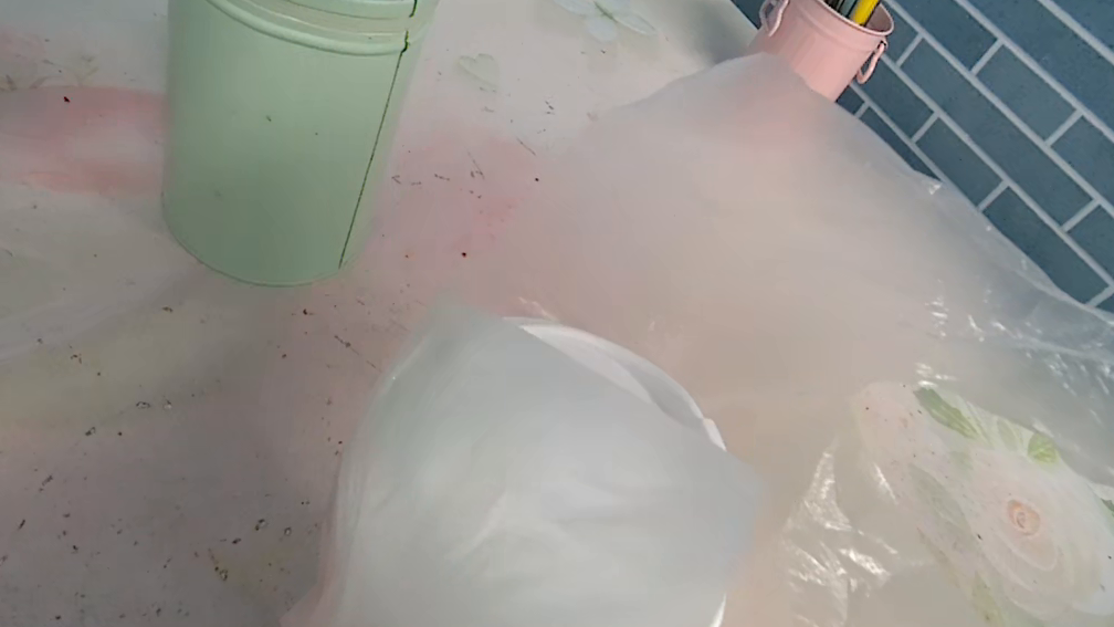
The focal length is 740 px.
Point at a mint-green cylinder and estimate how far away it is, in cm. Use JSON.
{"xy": [293, 52], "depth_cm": 28.9}
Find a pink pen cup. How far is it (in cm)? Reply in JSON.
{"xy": [831, 52], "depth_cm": 61.6}
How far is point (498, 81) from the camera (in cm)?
55.0
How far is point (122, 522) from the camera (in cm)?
28.4
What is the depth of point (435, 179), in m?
0.462
